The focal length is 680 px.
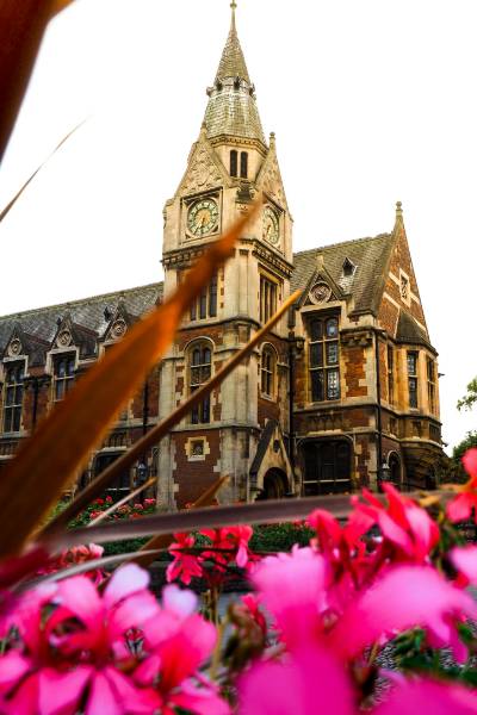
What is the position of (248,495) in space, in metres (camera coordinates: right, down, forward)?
(0.29, 3.88, 19.08)

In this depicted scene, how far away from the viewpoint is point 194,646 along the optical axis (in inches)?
22.7

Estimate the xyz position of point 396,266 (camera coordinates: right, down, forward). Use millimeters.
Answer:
(5825, -3363, 25000)

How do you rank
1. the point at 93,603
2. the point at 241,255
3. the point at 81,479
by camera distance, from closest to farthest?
the point at 93,603 < the point at 241,255 < the point at 81,479

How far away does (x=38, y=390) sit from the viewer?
1080 inches

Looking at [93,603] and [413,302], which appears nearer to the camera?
[93,603]

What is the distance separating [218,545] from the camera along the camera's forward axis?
1.36 metres

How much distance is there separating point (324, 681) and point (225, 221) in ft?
72.3

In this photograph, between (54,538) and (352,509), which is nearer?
(54,538)

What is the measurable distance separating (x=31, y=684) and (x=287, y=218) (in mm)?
24192

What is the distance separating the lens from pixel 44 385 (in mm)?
27328

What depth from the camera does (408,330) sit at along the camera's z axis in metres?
23.8

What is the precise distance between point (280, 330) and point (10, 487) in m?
22.8

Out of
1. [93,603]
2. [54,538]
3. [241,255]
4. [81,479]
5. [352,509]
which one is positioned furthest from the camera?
[81,479]

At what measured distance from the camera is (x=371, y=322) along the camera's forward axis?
22031 millimetres

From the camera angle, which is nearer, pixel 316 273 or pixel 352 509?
pixel 352 509

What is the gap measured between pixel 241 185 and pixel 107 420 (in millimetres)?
22801

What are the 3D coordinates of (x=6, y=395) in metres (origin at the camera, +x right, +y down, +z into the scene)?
(-9.82, 1.59, 28.72)

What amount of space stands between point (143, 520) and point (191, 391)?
20661 millimetres

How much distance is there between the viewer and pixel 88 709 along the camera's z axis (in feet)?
1.69

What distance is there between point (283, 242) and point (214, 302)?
388 cm

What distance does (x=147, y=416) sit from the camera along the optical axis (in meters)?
23.4

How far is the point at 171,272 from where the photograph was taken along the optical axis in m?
22.6
